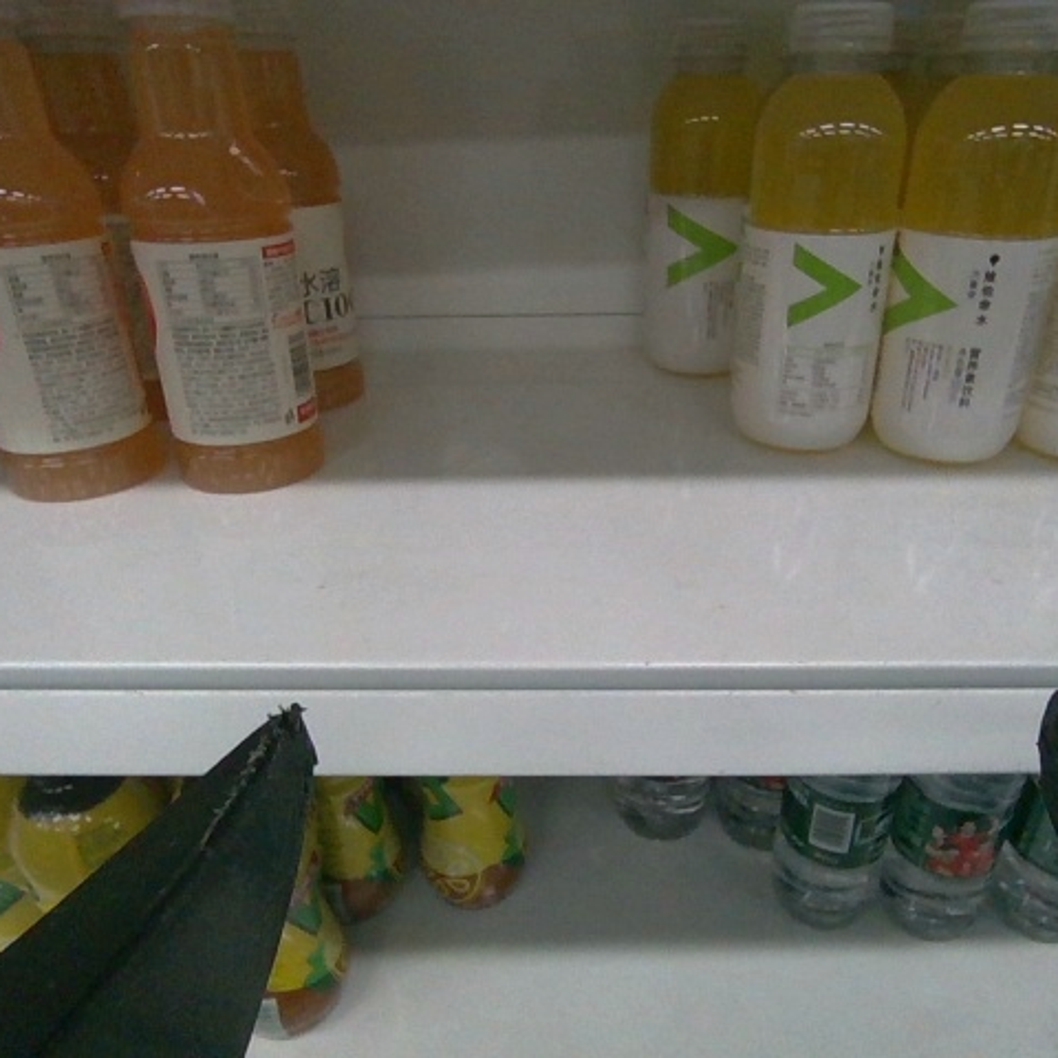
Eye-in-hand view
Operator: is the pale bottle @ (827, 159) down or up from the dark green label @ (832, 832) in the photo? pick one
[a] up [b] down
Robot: a
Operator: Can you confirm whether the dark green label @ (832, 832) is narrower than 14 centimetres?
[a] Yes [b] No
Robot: a
